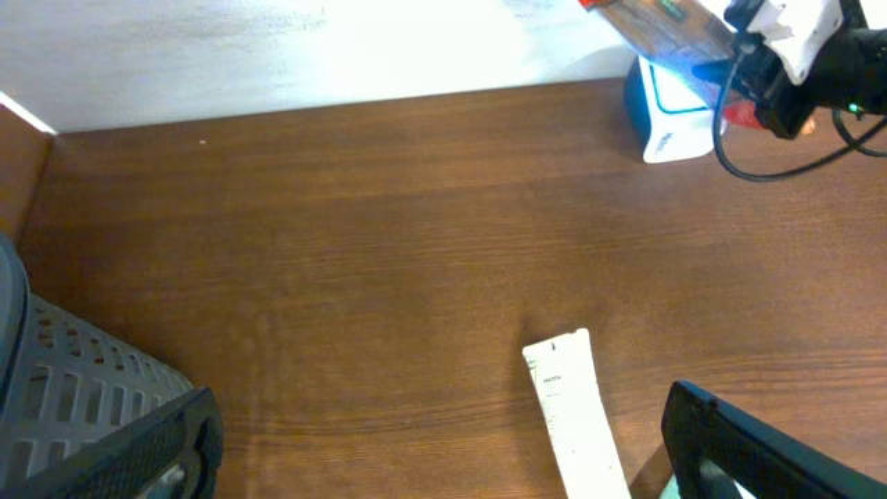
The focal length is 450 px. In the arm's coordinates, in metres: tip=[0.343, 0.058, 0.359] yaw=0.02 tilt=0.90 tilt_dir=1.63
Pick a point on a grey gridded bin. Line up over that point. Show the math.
Grey gridded bin: at (81, 383)
Spot straight below the gripper: (462, 450)
Error right in the image ≈ -0.233 m
Error up in the image ≈ 0.031 m
Image right, in the arm's axes = (cos(yaw), sin(yaw)) = (cos(0.02), sin(0.02)) = (1.000, 0.020)
Image up, in the arm's axes = (-sin(yaw), cos(yaw)) = (-0.020, 1.000)
Move = error right × image right + error up × image up = -0.233 × (1.000, 0.020) + 0.031 × (-0.020, 1.000) = (-0.234, 0.026) m
Goal = tip + move = (0.343, 0.058) + (-0.234, 0.026) = (0.109, 0.084) m
Distance to move = √((-0.234)² + 0.026²) = 0.235 m
Lined up before moving (within 0.02 m)? 0.235 ≥ 0.02, so no
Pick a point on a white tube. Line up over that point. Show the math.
White tube: at (559, 358)
Spot straight below the gripper: (462, 450)
Error right in the image ≈ 0.096 m
Error up in the image ≈ 0.083 m
Image right, in the arm's axes = (cos(yaw), sin(yaw)) = (cos(0.02), sin(0.02)) = (1.000, 0.020)
Image up, in the arm's axes = (-sin(yaw), cos(yaw)) = (-0.020, 1.000)
Move = error right × image right + error up × image up = 0.096 × (1.000, 0.020) + 0.083 × (-0.020, 1.000) = (0.094, 0.085) m
Goal = tip + move = (0.343, 0.058) + (0.094, 0.085) = (0.437, 0.143) m
Distance to move = √(0.094² + 0.085²) = 0.127 m
Lined up before moving (within 0.02 m)? 0.127 ≥ 0.02, so no
